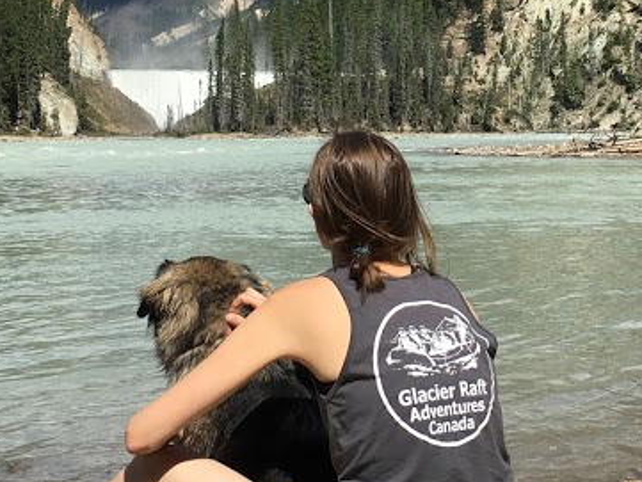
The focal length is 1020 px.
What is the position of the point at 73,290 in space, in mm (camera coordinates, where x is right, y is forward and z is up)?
(-3500, 15298, -663)

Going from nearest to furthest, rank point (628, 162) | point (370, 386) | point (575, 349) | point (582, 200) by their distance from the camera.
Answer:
point (370, 386) → point (575, 349) → point (582, 200) → point (628, 162)

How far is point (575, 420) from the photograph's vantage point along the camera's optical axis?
8063 mm

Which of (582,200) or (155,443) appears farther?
(582,200)

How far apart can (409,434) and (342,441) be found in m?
0.22

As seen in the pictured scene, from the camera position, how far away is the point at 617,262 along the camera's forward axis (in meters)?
17.1

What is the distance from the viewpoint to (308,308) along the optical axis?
10.7 feet

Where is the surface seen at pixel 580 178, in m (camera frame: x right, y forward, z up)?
(10.20, 39.43, 2.42)

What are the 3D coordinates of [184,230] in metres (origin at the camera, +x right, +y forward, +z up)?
(-3.06, 23.76, 0.29)

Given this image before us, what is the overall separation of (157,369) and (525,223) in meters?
15.3

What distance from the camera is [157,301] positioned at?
15.3 ft

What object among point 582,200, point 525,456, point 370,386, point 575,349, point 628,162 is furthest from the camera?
point 628,162

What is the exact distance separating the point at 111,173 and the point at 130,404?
39.5m

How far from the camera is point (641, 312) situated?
1253 cm

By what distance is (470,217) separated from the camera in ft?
84.2

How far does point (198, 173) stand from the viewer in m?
47.4

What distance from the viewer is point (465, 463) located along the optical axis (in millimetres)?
3269

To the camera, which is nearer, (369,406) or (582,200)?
(369,406)

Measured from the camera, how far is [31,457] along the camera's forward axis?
762 centimetres

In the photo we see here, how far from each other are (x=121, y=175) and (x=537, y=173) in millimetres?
18241

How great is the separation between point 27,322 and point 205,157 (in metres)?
52.8

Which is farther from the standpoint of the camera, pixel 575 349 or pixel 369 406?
pixel 575 349

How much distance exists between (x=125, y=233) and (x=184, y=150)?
57322 mm
